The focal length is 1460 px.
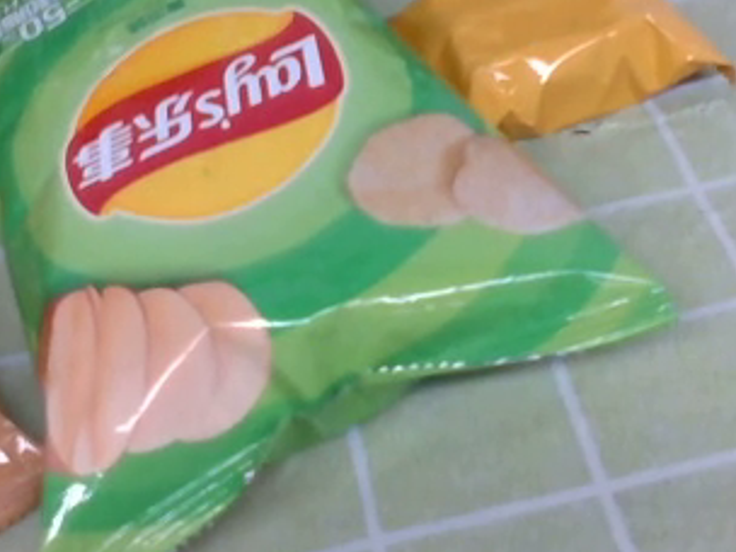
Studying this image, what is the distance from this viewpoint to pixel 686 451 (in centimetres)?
30.8

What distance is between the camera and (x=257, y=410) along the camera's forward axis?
0.296 metres

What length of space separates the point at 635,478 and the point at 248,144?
10.8 cm

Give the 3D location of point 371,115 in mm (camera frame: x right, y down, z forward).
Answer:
(1, -35, 320)

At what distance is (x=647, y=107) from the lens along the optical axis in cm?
38.6

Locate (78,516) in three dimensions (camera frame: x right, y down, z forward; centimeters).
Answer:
(-5.7, 4.7, 29.1)

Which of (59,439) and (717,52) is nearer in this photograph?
(59,439)

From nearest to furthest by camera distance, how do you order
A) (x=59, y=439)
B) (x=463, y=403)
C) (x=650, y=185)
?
(x=59, y=439) → (x=463, y=403) → (x=650, y=185)

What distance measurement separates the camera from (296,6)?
343 millimetres

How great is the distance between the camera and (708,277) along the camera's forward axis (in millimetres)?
341

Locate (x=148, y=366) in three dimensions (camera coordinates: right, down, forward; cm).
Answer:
(-4.4, 1.8, 29.4)

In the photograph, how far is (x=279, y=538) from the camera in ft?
1.016

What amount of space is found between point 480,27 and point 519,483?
0.426 ft

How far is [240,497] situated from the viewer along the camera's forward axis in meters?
0.319

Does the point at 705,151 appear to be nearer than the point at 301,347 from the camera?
No

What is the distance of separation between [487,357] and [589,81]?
105mm

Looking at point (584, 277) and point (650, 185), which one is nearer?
point (584, 277)

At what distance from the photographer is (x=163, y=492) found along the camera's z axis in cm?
29.3

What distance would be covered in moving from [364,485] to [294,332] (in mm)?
42

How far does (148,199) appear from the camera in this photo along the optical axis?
316 mm

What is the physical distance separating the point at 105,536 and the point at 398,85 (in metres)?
0.115

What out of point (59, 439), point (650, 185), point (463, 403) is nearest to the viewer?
point (59, 439)

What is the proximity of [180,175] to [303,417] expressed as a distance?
2.37 inches
